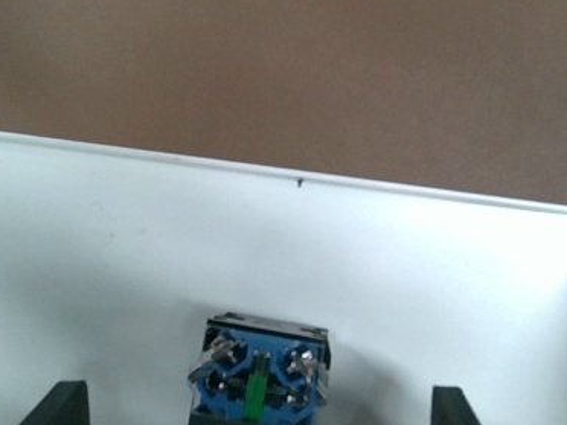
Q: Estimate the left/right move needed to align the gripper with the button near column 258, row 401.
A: Left: 0.2 cm.
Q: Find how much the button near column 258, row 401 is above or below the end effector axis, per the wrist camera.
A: Down: 0.3 cm.
